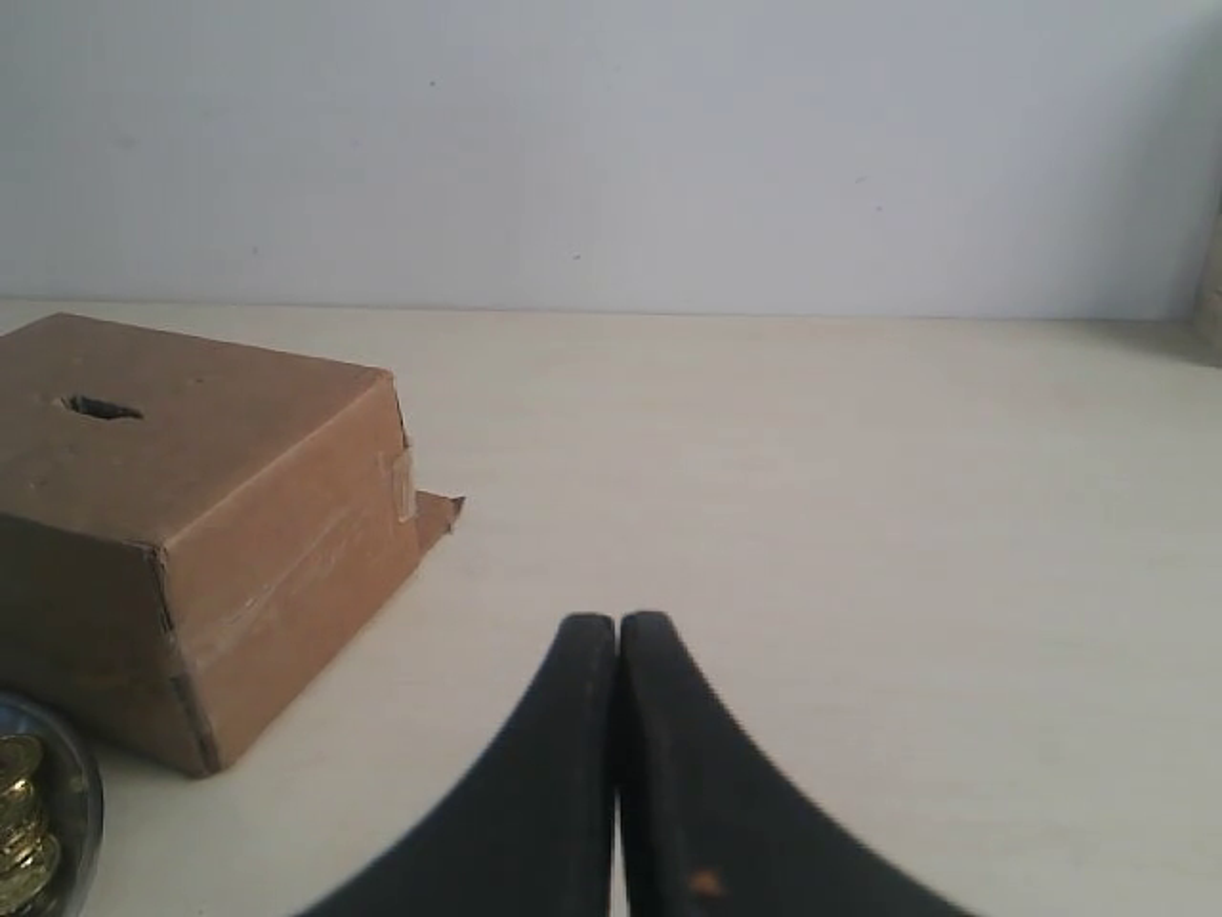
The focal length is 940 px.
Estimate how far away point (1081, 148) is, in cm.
61.1
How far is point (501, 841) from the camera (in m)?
0.069
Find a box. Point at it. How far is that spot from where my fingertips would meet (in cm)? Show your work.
Where the fingertips would meet: pixel (620, 685), depth: about 12.0 cm
Box: pixel (212, 537), depth: about 31.2 cm
Ahead = object depth - fingertip depth = 31.2 - 12.0 = 19.2 cm
Right of the fingertips: about -13.2 cm
Down from the fingertips: about 0.5 cm
Distance = sqrt(ahead^2 + right^2 + down^2) = sqrt(19.2^2 + (-13.2)^2 + 0.5^2) = 23.3 cm
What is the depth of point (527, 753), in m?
0.082
